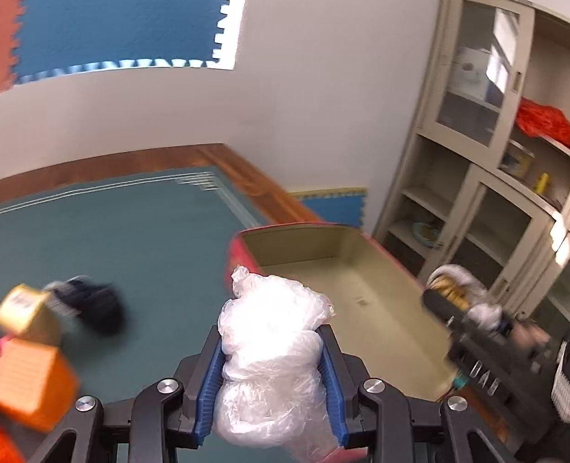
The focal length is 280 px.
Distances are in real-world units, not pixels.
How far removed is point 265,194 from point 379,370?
0.382 m

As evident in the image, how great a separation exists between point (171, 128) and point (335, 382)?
2.490 ft

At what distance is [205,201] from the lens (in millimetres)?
471

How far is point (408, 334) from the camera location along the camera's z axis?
300 mm

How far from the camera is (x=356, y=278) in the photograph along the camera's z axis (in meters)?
0.373

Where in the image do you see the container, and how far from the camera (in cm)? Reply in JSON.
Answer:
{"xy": [359, 276], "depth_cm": 37.5}

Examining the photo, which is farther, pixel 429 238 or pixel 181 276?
pixel 429 238

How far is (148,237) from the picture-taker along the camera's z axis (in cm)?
36.0

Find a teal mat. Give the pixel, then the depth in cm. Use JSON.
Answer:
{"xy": [107, 230], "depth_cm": 35.1}

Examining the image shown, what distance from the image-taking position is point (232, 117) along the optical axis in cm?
76.6

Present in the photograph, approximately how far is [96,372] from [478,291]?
0.328 metres

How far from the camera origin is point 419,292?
29.0 cm

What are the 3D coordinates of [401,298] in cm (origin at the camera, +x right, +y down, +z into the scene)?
(14.1, 7.7, 31.2)

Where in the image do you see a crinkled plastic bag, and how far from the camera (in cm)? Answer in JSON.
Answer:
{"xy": [272, 349], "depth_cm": 8.6}

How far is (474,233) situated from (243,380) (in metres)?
1.454

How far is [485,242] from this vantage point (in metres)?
1.142

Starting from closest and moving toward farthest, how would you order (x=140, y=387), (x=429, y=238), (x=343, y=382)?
1. (x=343, y=382)
2. (x=140, y=387)
3. (x=429, y=238)

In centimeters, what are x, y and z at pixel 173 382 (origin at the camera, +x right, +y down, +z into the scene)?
(-3.3, 4.4, 7.1)

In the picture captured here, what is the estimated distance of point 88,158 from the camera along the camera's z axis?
0.574 metres

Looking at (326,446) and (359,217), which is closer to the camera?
(326,446)
